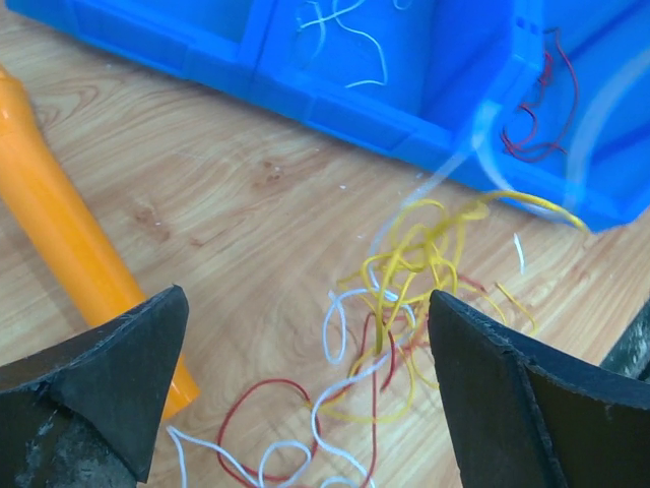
- I'd like the distance from the camera to the spot at pixel (123,380). No need to be exact. Write numbers in words.
- ten centimetres
- What's the length of the vector from the spot at pixel (154,249) to the spot at pixel (467,39)? No need to be exact. Write numbers in words.
- twenty-seven centimetres
- Measure the spot at pixel (240,164) to the spot at pixel (517,95), straight line. No need to be exact. Write numbers in words.
- nineteen centimetres
- What's the camera depth reading for the spot at pixel (43,54)? No need to be exact. Write numbers in words.
- twenty-eight centimetres
- What's the spatial distance between the spot at pixel (43,54) and the spot at pixel (123,380)? No need to be exact. Write numbers in words.
- twenty-eight centimetres
- Tell me the distance from the viewpoint to the spot at pixel (154,249). No need to be exact. Write numbers in words.
- twenty-seven centimetres
- how far away is the spot at pixel (517,95) from the camera in this shot
No need to be exact. Write numbers in words.
- twenty-eight centimetres
